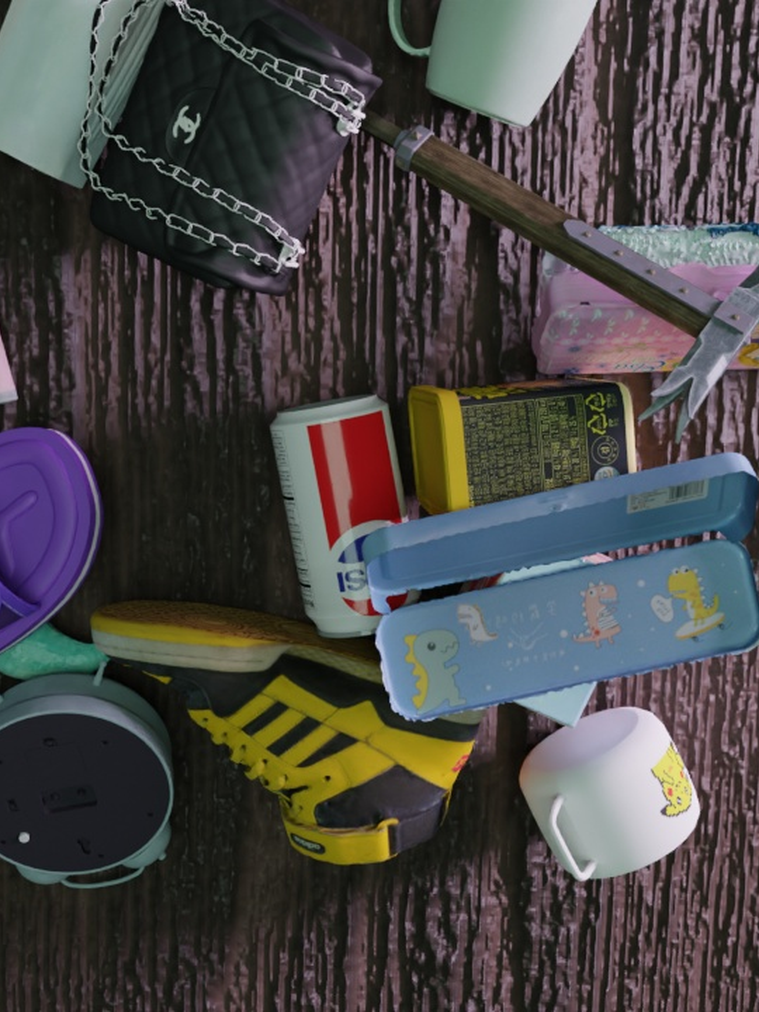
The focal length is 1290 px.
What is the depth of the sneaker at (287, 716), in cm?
76.2
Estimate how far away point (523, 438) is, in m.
0.688
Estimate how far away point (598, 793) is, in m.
0.729
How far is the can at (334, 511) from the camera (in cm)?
75.5
